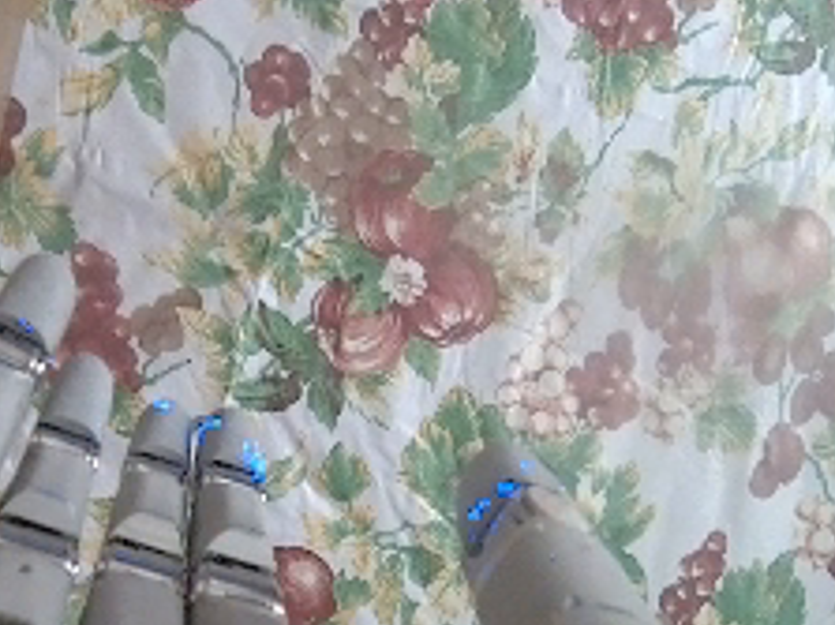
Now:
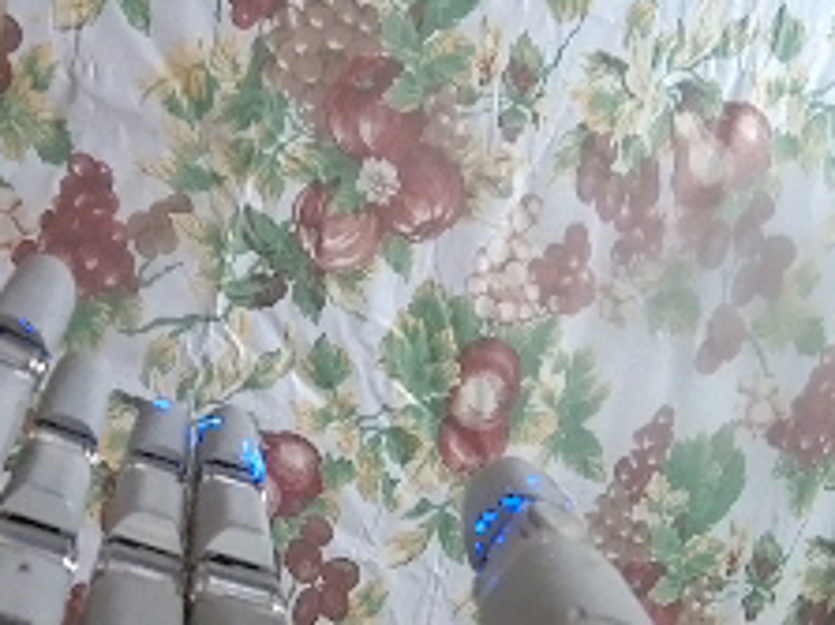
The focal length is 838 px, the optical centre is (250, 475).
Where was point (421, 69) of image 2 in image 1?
[452, 164]
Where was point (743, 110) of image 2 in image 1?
[801, 215]
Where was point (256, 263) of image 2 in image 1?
[269, 364]
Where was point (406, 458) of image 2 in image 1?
[428, 579]
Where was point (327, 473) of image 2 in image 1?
[340, 592]
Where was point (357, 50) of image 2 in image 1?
[384, 143]
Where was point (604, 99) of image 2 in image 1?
[651, 200]
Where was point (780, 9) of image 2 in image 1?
out of view
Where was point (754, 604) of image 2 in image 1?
out of view
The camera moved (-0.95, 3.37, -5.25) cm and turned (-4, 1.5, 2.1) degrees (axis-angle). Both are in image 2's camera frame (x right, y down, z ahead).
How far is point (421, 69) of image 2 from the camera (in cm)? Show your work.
In image 1: (452, 164)
Lens distortion: small, but non-square pixels can throw off triangulation
Estimated depth ~ 59.5 cm
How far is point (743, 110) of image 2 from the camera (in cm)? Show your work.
In image 1: (801, 215)
Lens distortion: small, but non-square pixels can throw off triangulation
Estimated depth ~ 64.0 cm
